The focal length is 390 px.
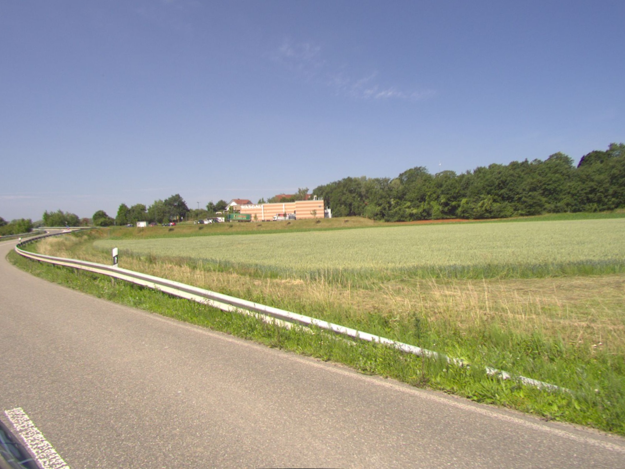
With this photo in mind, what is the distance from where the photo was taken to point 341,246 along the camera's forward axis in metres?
31.3

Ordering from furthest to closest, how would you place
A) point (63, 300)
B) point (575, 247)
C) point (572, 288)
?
point (575, 247) → point (572, 288) → point (63, 300)

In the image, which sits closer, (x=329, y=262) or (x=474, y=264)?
(x=474, y=264)

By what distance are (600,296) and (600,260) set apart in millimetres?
6555

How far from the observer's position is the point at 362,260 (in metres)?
19.0

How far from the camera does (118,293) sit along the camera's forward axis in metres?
9.72

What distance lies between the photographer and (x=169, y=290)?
8.72 m

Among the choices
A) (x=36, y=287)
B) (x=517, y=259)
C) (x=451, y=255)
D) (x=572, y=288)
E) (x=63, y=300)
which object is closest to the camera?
(x=63, y=300)

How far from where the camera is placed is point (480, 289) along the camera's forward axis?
14.1m

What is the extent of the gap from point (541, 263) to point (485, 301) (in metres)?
7.31

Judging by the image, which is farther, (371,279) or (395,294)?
(371,279)

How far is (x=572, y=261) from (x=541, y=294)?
6.11m

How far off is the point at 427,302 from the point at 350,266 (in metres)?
5.73

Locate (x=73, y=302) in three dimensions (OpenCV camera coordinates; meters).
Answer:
(-5.96, 1.64, 9.55)

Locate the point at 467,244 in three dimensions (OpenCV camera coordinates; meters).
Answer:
(10.97, 0.68, 27.87)

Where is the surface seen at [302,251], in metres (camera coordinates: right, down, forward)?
(-0.75, 1.19, 28.24)

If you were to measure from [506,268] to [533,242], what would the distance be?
1149cm

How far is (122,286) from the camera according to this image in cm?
1159

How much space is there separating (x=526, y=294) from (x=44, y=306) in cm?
1391

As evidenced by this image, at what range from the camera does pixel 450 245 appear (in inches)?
1081

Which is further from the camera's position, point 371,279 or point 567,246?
point 567,246

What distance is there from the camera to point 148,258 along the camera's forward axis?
28.2 metres

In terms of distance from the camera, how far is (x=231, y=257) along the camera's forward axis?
24.1 m
